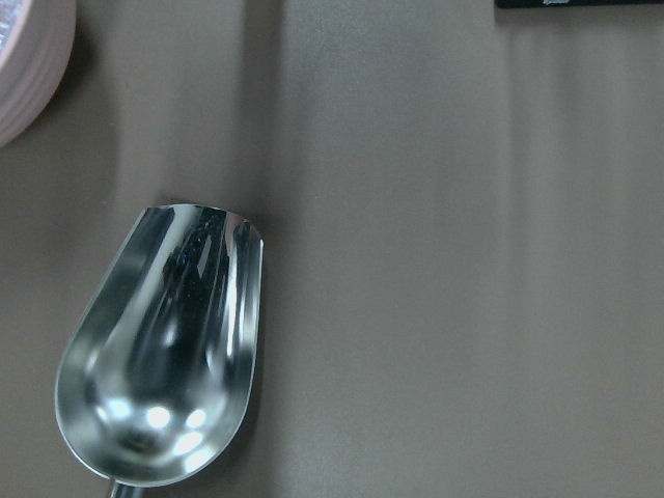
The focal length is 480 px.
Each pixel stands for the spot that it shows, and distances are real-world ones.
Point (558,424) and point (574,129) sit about seven inches from each other.
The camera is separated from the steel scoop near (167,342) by ten inches.
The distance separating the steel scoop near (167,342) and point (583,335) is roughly nine inches.
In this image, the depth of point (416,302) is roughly eleven inches.
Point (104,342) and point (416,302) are seven inches apart.
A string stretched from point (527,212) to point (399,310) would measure four inches.
